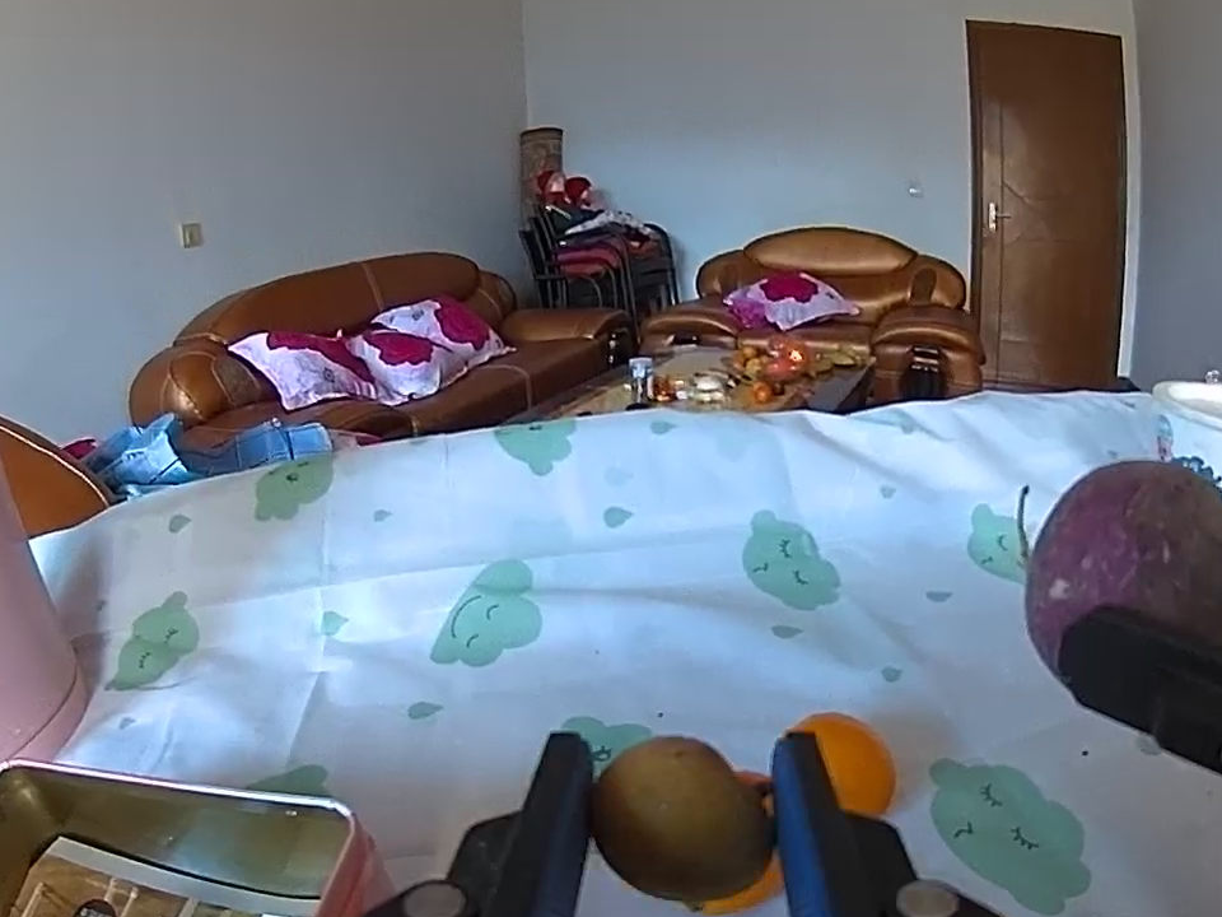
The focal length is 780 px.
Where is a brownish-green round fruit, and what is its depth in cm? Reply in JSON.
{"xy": [681, 817], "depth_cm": 10.7}
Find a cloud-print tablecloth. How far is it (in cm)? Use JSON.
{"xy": [475, 606], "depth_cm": 34.7}
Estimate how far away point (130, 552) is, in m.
0.341
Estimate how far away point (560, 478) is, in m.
0.391
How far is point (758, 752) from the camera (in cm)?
26.1
